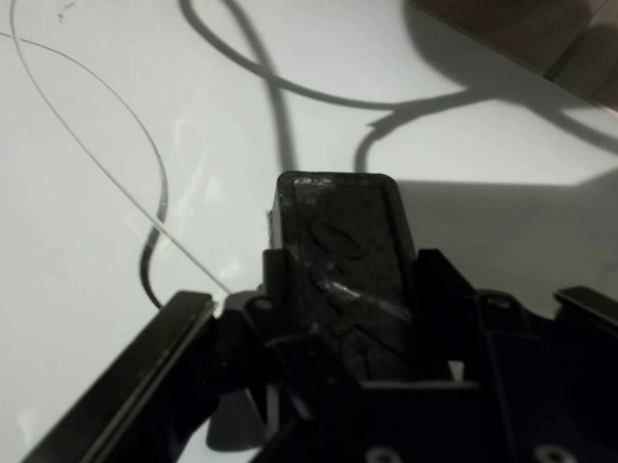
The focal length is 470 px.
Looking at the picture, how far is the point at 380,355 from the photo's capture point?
15.0 cm

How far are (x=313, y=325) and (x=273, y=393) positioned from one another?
0.049 metres

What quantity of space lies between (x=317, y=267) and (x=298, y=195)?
0.109 feet

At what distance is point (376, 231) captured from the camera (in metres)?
0.181

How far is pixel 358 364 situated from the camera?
5.83 inches

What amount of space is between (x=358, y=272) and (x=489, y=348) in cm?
7.0

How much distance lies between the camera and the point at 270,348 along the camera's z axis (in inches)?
3.99

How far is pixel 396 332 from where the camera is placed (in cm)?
15.5

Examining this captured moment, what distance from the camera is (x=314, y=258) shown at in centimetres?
16.9

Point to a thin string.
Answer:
[157, 223]

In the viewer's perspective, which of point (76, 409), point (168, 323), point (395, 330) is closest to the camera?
point (76, 409)

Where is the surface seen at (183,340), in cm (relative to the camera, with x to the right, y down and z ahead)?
(-2.8, 2.5, 10.4)

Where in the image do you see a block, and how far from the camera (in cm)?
[341,218], 18.2 cm

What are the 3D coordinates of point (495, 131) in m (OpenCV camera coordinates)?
(0.159, -0.086, 0.420)

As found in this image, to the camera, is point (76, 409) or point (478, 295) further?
point (478, 295)

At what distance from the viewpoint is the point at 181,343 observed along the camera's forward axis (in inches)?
4.05

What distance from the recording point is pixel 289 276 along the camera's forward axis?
6.08 inches

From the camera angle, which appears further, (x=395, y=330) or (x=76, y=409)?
(x=395, y=330)

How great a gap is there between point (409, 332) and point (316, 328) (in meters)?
0.030
